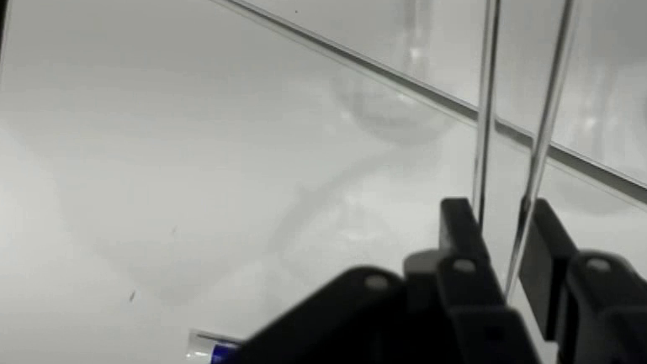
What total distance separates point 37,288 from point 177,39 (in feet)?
0.707

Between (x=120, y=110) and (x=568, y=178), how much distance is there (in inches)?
9.76

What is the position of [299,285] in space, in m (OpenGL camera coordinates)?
(-0.014, -0.066, -0.399)

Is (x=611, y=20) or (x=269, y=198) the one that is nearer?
(x=611, y=20)

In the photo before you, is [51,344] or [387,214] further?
[51,344]

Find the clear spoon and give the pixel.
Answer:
(490, 40)

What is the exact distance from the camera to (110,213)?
15.33 inches

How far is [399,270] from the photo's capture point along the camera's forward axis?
14.92 inches

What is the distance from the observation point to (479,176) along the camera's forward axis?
0.329m

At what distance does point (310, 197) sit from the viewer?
14.24 inches

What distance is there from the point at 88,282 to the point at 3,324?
84mm

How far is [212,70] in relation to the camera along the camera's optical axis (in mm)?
329

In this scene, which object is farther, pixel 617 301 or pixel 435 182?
pixel 435 182

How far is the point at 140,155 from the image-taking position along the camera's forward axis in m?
0.364

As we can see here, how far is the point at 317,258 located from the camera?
385 millimetres

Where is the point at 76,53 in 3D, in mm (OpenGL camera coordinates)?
(-128, 68, -336)

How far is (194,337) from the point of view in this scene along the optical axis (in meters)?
0.439

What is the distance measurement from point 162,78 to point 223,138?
0.147 feet
